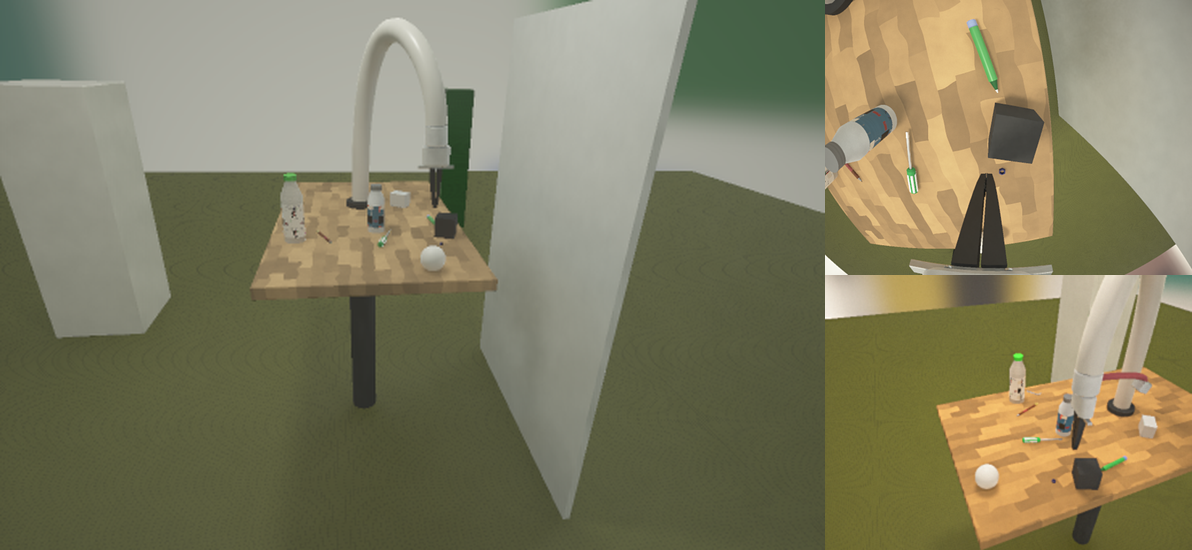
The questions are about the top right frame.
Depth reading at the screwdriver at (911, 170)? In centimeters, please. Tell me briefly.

About 25.5 centimeters.

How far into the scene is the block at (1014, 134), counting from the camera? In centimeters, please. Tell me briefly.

20.0 centimeters or so.

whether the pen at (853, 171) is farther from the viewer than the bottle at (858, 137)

yes

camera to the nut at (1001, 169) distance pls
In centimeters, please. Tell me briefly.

Around 27.6 centimeters.

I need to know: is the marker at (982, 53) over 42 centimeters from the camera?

no

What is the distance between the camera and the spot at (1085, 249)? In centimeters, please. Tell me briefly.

About 186.0 centimeters.

